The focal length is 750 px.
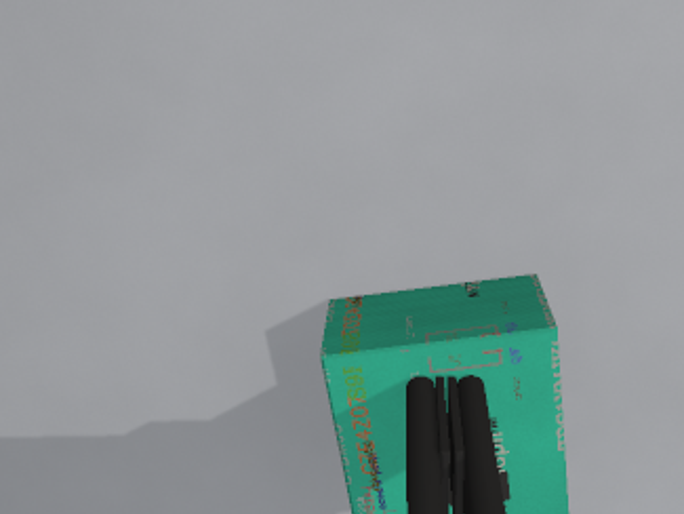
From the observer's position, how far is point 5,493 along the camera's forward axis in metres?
0.244

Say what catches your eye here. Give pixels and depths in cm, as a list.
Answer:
- box [445, 344]: 17.8 cm

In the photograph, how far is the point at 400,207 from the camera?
0.195 metres

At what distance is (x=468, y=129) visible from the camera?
18.5cm

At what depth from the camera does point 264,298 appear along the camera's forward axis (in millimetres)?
209
